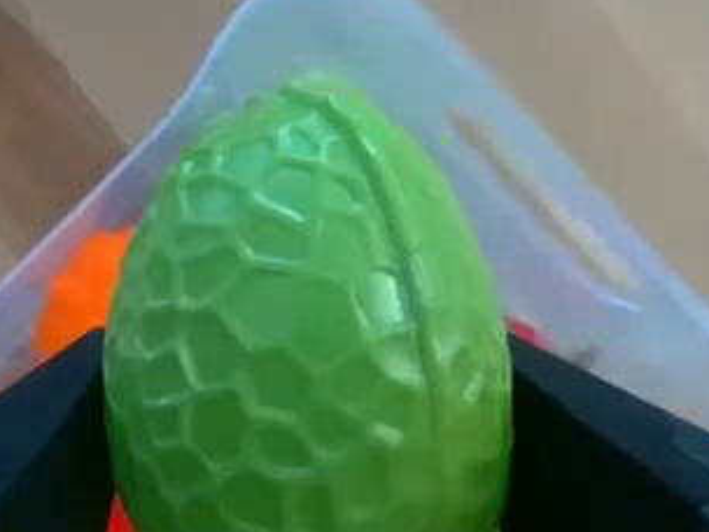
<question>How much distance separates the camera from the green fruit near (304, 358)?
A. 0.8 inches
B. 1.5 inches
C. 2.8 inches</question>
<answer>C.</answer>
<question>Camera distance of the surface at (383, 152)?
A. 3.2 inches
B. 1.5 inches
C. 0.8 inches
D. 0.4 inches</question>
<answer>A.</answer>
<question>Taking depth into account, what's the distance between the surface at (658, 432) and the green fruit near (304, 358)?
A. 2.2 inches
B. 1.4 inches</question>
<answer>B.</answer>
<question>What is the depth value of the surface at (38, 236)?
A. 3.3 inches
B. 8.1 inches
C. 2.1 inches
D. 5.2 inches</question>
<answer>B.</answer>
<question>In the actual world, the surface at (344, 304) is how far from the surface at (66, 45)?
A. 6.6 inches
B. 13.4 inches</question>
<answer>A.</answer>
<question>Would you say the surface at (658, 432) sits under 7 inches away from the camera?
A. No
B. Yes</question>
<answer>B.</answer>
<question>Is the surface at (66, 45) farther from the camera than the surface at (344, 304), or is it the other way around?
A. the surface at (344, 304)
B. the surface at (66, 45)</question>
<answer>B.</answer>
